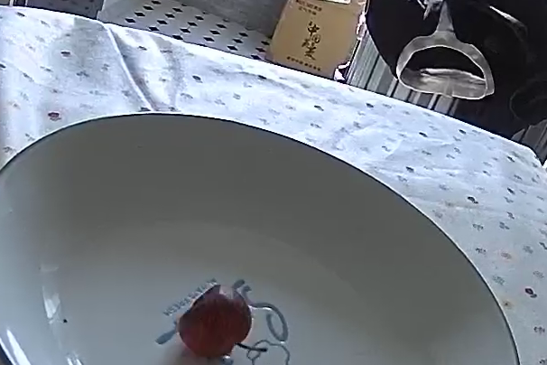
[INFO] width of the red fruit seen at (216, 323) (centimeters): 2.7
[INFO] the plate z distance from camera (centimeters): 26.6
